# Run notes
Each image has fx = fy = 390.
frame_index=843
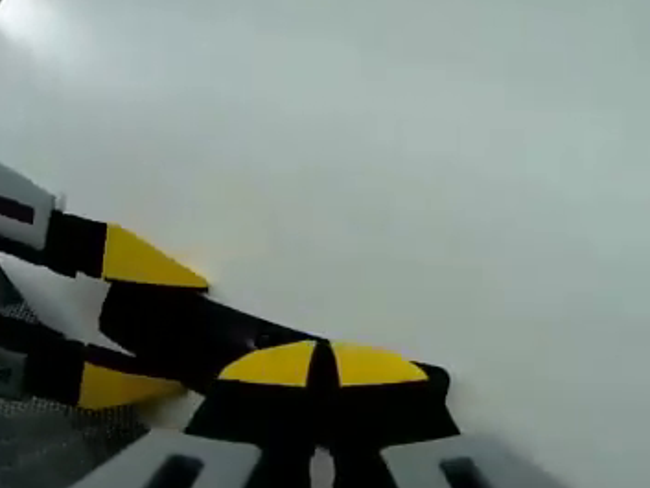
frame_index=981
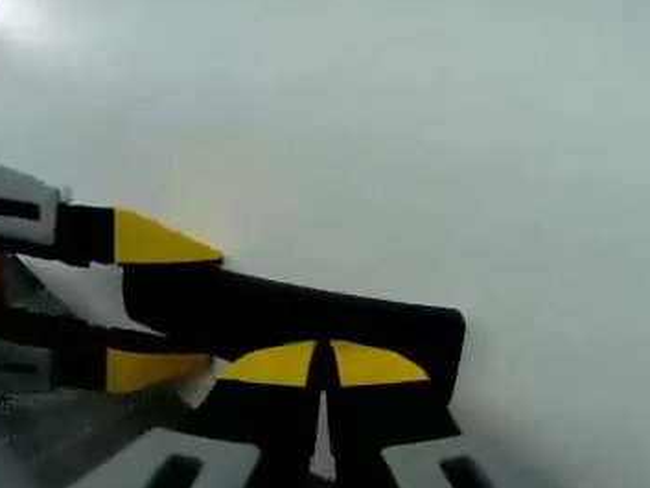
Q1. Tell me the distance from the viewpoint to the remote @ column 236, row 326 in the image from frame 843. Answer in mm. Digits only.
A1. 146

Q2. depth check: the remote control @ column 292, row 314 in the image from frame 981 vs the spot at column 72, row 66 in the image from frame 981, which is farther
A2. spot at column 72, row 66 in the image from frame 981

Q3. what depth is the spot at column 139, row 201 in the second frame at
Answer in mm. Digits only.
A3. 186

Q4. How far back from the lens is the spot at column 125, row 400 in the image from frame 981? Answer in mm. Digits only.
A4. 184

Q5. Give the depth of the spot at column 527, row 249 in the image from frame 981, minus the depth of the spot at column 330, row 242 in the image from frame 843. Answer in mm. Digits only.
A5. -29

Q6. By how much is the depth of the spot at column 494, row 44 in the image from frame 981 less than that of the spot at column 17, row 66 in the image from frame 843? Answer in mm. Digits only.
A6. 171

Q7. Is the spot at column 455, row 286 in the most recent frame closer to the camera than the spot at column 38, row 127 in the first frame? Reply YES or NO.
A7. YES

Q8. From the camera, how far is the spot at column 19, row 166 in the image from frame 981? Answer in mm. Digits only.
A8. 250

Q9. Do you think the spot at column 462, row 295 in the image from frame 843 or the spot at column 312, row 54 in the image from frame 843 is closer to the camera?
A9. spot at column 462, row 295 in the image from frame 843

